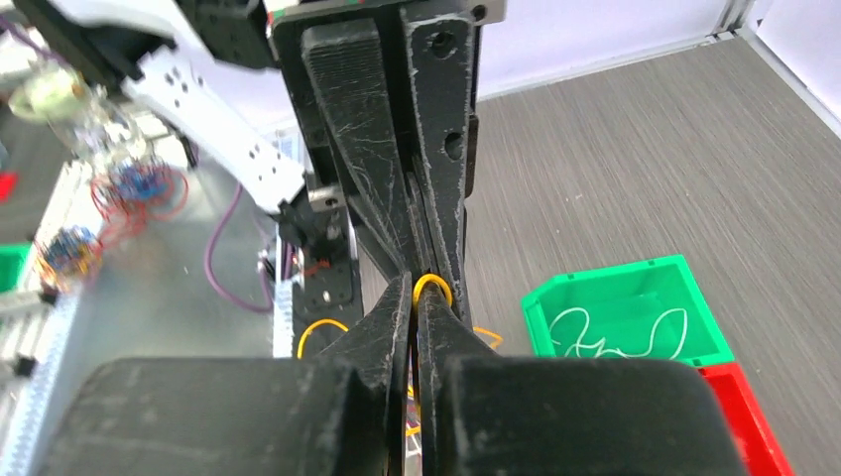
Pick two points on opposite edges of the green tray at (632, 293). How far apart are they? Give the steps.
True span ~ 18.3 cm
Opposite edges: (531, 338), (707, 307)
Apparent span = sqrt((707 - 531)**2 + (338 - 307)**2) = 179 px
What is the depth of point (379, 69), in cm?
12.9
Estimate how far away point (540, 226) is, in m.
0.609
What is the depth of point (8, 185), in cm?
216.5
